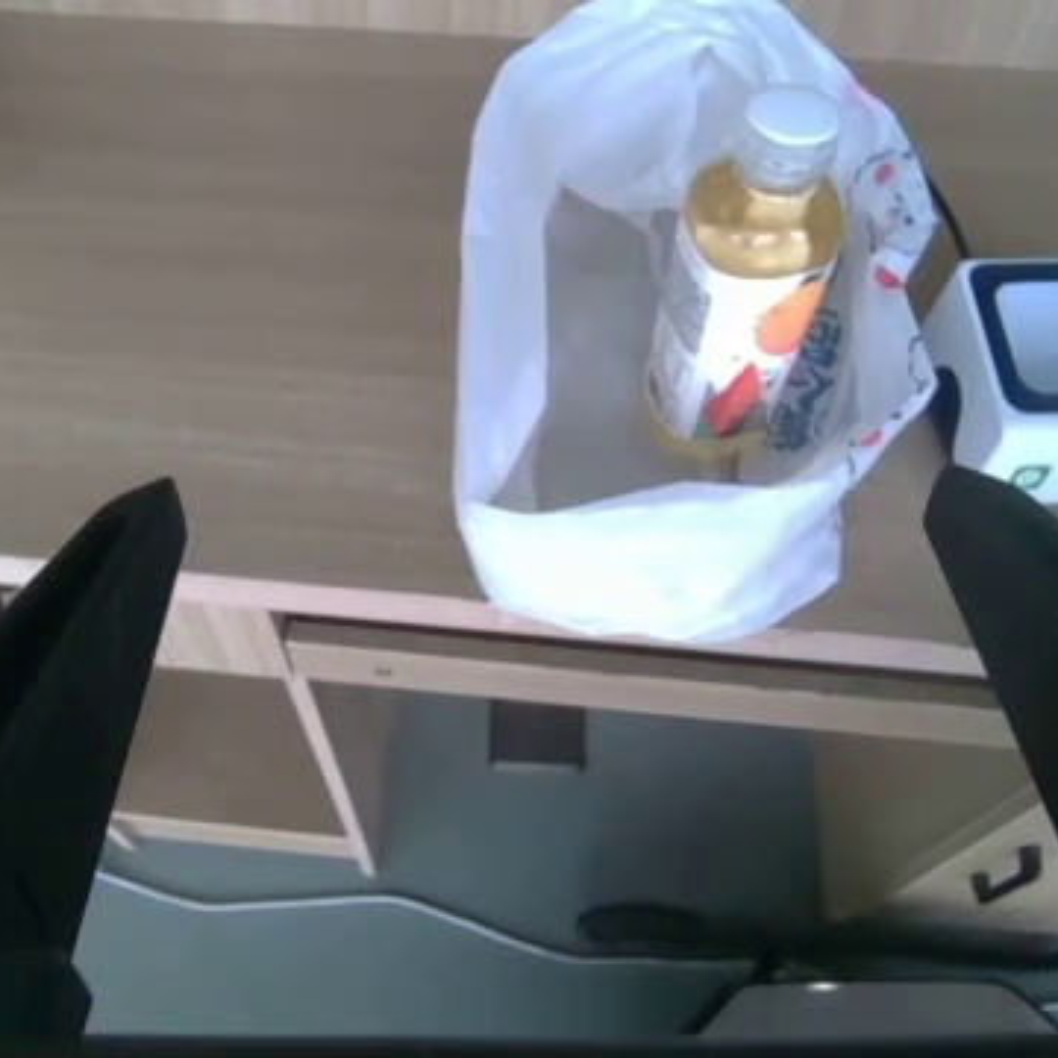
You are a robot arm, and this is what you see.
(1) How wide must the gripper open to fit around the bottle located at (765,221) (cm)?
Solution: 6.6cm
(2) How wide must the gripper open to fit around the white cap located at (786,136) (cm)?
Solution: 3.5cm
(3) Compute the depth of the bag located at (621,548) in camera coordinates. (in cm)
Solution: 36.2cm
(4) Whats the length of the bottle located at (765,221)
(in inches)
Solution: 6.8in
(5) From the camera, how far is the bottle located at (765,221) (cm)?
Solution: 37.6cm
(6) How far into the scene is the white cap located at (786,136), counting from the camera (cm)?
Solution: 35.2cm
